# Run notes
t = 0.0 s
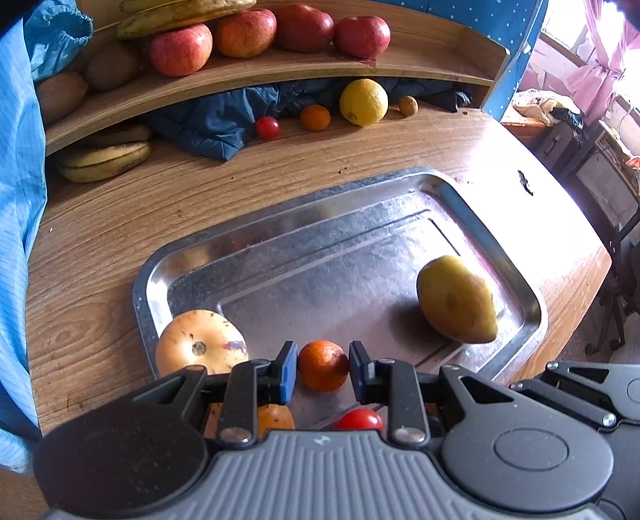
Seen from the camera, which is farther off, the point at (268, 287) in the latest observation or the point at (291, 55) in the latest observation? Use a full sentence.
Ranking the point at (268, 287) in the latest observation and the point at (291, 55) in the latest observation by depth, the farther comes out as the point at (291, 55) in the latest observation.
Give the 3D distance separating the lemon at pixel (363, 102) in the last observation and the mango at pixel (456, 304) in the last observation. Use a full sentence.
The 3D distance between the lemon at pixel (363, 102) in the last observation and the mango at pixel (456, 304) in the last observation comes to 228 mm.
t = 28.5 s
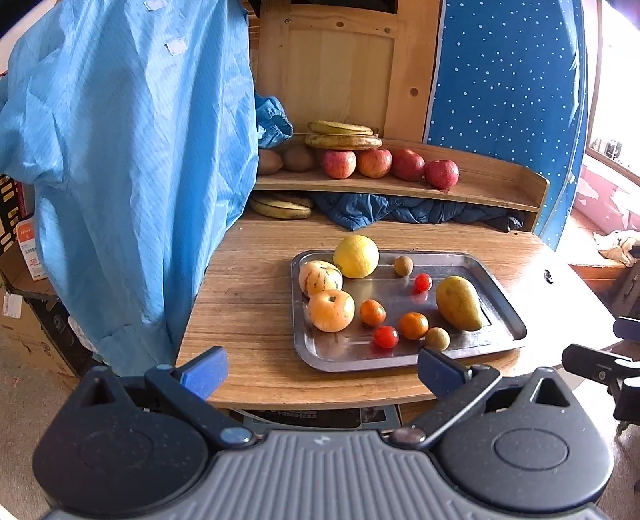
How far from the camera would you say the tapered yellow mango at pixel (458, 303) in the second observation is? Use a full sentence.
The tapered yellow mango at pixel (458, 303) in the second observation sits 306 mm from the camera.
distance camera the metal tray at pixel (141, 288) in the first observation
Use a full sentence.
Along the camera's viewing axis, the metal tray at pixel (141, 288) in the first observation is 167 mm out.
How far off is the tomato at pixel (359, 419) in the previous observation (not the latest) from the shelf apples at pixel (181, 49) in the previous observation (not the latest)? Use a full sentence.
The distance from the shelf apples at pixel (181, 49) in the previous observation (not the latest) to the tomato at pixel (359, 419) in the previous observation (not the latest) is 309 mm.
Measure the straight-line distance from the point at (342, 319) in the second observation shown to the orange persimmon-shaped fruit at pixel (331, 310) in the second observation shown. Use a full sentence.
distance from the point at (342, 319) in the second observation shown to the orange persimmon-shaped fruit at pixel (331, 310) in the second observation shown is roughly 14 mm
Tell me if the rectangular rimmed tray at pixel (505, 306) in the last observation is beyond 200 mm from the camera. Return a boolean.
True
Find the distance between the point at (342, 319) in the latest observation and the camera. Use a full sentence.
The estimated depth of the point at (342, 319) in the latest observation from the camera is 289 mm.
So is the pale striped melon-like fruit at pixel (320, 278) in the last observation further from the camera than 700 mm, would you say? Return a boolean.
False
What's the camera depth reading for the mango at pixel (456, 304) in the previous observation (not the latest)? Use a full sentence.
In camera coordinates, the mango at pixel (456, 304) in the previous observation (not the latest) has a depth of 168 mm.
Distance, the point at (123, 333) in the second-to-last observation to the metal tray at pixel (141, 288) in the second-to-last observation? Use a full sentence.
The Euclidean distance from the point at (123, 333) in the second-to-last observation to the metal tray at pixel (141, 288) in the second-to-last observation measures 34 mm.
